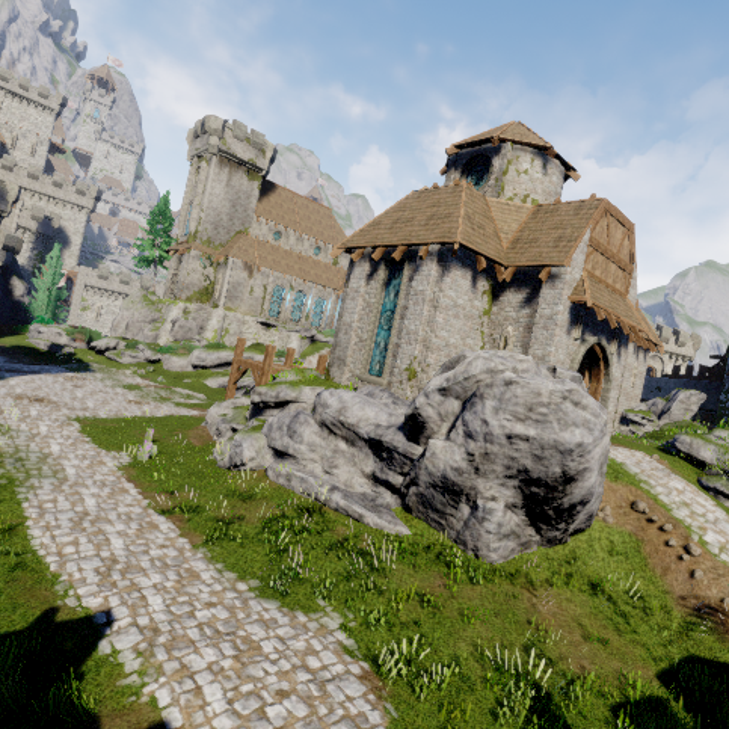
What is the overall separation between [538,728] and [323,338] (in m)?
49.0

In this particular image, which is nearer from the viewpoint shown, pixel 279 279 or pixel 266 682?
pixel 266 682

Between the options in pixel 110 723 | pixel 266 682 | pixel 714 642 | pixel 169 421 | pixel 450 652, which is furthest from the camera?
pixel 169 421

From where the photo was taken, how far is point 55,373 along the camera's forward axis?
34.4m

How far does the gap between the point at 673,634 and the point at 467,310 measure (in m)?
11.4

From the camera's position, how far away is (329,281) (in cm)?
6109

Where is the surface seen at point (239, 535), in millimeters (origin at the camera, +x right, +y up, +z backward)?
(-3211, -4383, -12819)

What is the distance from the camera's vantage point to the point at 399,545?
1348 cm

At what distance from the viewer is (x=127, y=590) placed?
9935 millimetres

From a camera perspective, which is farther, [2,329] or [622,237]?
[2,329]

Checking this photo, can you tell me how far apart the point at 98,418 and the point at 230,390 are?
19.6 feet

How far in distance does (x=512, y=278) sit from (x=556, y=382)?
25.8 feet

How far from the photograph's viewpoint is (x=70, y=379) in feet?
107

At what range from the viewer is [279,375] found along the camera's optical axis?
20.4 meters

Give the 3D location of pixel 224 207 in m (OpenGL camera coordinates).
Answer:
(-15.59, 17.62, -54.21)

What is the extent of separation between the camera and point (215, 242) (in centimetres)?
5417

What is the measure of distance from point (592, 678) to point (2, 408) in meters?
24.2

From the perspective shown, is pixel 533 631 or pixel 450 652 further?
pixel 533 631

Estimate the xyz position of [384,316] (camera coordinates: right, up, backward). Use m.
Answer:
(0.83, 2.00, -19.63)

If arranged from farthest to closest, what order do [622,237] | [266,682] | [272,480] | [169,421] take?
[169,421]
[622,237]
[272,480]
[266,682]

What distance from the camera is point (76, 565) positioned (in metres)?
10.6

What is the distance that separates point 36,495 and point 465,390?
12.0 metres

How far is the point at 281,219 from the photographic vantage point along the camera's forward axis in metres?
58.7
